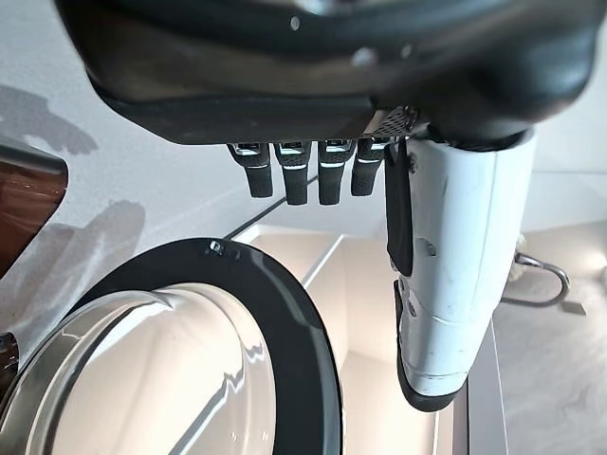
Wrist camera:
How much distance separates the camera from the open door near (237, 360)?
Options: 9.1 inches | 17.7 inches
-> 9.1 inches
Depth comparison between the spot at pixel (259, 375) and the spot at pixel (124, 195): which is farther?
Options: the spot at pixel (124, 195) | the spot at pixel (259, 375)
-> the spot at pixel (124, 195)
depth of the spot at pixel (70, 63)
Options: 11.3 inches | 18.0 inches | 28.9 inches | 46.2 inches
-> 18.0 inches
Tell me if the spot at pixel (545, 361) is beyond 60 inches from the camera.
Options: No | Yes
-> No
